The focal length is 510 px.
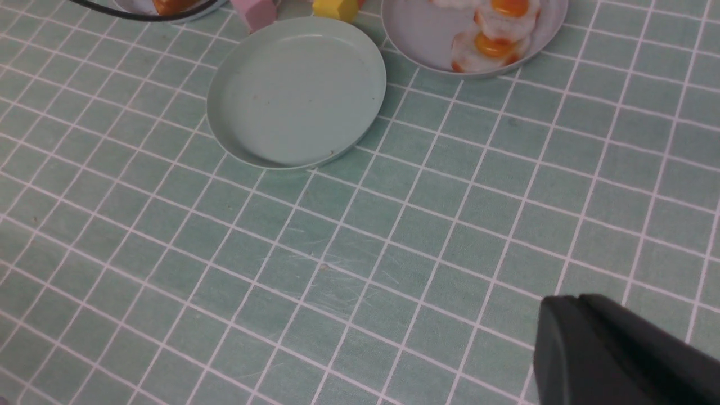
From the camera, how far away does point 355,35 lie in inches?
21.57

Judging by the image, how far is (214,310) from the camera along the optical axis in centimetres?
45.9

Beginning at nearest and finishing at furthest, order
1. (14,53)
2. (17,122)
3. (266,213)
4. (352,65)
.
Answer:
(266,213), (352,65), (17,122), (14,53)

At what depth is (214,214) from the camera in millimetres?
503

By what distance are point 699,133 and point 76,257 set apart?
1.952 ft

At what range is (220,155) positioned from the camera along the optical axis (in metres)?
0.533

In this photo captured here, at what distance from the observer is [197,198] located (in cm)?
51.4

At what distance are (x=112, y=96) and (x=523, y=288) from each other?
50.2 centimetres

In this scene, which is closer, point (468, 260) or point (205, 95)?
point (468, 260)

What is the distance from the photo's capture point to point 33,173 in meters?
0.569

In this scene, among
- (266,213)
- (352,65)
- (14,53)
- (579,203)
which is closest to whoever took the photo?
(579,203)

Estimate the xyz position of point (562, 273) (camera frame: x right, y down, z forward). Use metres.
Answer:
(0.156, 0.051, 0.418)

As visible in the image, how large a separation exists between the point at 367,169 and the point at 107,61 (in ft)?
1.221

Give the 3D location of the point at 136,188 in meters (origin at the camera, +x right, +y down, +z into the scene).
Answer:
(-0.243, -0.025, 0.534)

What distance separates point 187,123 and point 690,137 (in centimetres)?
49.4

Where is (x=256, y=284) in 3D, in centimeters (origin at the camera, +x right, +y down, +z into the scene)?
(-10.4, 6.6, 46.2)

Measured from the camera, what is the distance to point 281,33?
57.5 cm

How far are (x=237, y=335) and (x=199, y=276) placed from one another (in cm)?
7.1

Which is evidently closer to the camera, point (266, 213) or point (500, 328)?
point (500, 328)

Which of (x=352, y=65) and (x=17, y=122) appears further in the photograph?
(x=17, y=122)

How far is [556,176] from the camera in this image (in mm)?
456

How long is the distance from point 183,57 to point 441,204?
363 mm

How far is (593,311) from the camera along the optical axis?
0.326 feet
